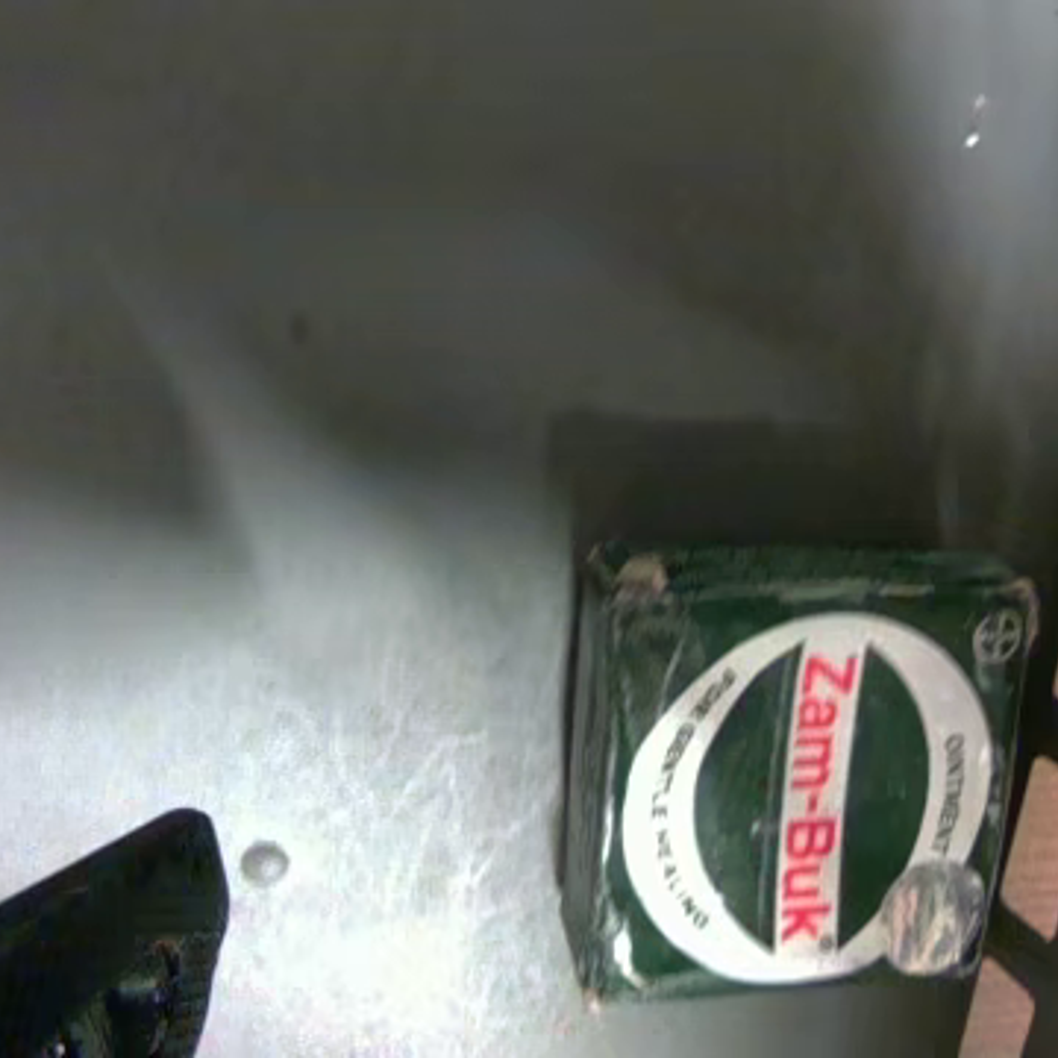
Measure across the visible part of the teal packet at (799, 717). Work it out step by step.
True size ≈ 6.3 cm
Edge pixels: (792, 982), (804, 550)
Size in the image = √((804 - 792)² + (982 - 550)²) = 432 px
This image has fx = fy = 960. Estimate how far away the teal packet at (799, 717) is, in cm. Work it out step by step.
Distance from the camera = focal length × true size / size in the image = 960 × 6.3 / 432 = 14.0 cm
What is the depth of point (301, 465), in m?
0.131
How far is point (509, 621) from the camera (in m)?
0.143
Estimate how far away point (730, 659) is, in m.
0.128
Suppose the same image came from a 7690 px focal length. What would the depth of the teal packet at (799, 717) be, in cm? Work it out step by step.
Distance from the camera = focal length × true size / size in the image = 7690 × 6.3 / 432 = 112.1 cm
